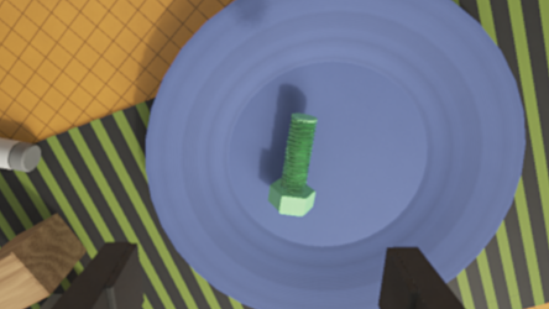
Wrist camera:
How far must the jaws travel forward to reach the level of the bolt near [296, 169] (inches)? 3.6
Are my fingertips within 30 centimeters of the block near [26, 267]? yes
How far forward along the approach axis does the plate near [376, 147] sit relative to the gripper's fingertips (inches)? 4.3
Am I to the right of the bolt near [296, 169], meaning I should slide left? no
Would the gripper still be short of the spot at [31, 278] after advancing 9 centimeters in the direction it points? no
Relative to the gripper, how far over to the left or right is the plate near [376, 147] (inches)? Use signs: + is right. 2.8
